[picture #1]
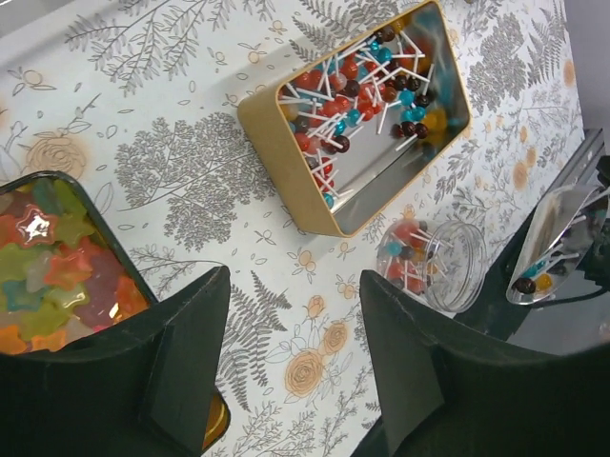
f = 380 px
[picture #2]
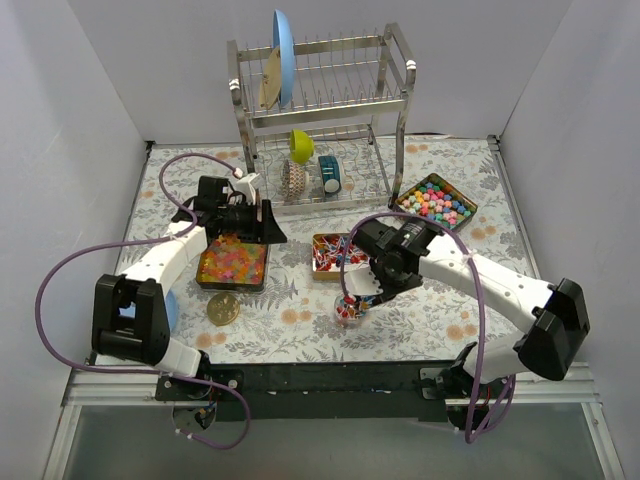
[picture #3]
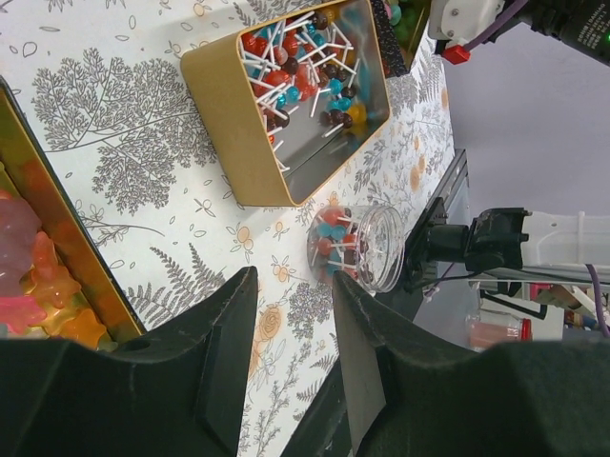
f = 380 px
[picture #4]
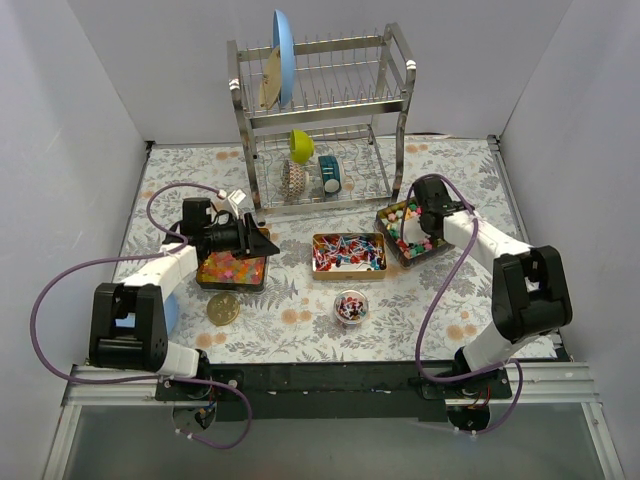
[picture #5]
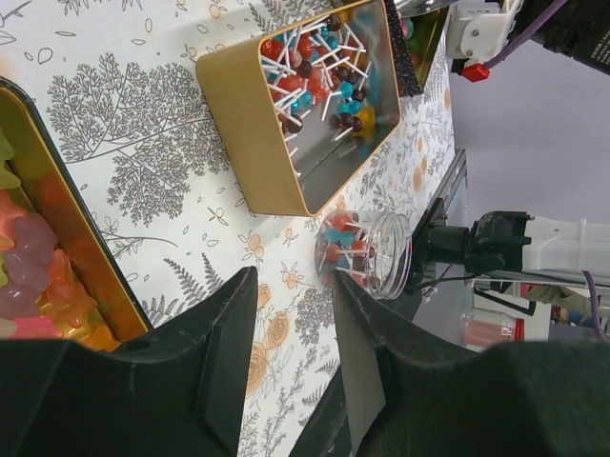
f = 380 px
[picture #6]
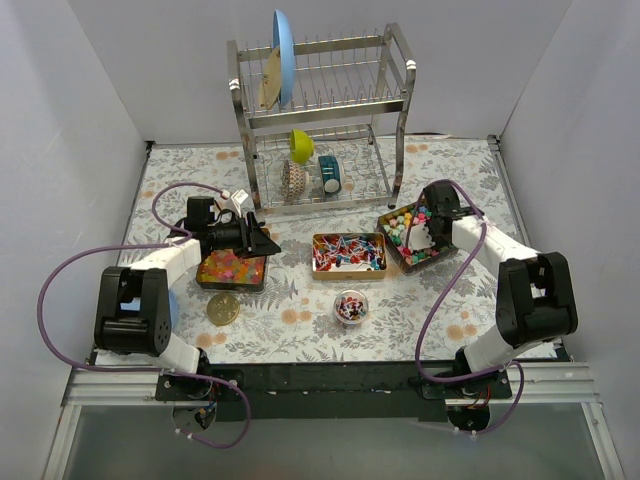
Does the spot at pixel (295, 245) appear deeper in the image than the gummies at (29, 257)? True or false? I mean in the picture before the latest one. true
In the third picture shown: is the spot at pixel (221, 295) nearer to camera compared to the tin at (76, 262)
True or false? true
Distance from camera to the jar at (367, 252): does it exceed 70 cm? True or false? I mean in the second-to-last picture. false
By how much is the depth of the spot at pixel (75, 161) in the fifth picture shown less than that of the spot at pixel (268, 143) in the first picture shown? 7.8 cm
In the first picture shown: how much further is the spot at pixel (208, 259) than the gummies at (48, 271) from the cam 6.7 cm
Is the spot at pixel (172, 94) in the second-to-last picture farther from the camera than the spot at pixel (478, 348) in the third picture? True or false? false
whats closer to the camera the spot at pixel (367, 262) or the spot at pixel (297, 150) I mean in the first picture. the spot at pixel (297, 150)
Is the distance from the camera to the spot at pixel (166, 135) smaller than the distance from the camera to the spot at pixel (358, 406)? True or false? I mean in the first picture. true
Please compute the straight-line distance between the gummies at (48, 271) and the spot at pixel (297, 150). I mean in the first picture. 15.4 cm
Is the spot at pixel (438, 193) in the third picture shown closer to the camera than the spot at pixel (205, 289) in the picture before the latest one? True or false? false
